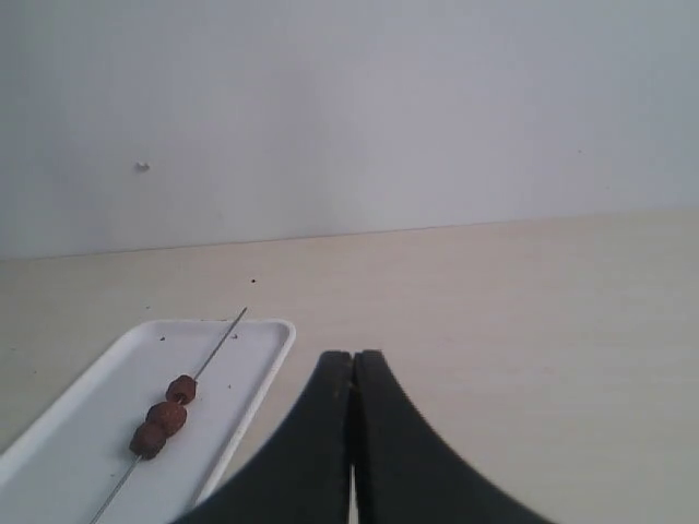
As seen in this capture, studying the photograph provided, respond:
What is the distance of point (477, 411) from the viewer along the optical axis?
15.50 inches

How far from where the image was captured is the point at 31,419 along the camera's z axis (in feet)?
1.609

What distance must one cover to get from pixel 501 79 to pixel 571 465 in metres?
0.411

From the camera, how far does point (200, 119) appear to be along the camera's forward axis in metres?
0.699

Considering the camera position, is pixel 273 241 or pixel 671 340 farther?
pixel 273 241

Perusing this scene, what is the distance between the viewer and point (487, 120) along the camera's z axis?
62.5 centimetres

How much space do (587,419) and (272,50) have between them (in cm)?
50.1

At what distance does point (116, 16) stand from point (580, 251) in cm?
60.3

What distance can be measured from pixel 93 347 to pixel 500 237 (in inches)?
18.93

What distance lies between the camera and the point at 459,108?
62.4 cm

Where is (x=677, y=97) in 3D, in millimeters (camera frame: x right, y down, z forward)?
(348, -150, 573)

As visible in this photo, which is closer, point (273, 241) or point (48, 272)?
point (273, 241)

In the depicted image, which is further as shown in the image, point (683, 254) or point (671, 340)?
point (683, 254)

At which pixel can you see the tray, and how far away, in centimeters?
(76, 438), 45.3 centimeters

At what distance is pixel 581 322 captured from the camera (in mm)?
474

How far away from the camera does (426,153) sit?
66.1 cm

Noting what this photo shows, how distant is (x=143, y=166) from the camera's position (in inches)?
29.74

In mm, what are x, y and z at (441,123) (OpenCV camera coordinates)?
(111, -138, 638)
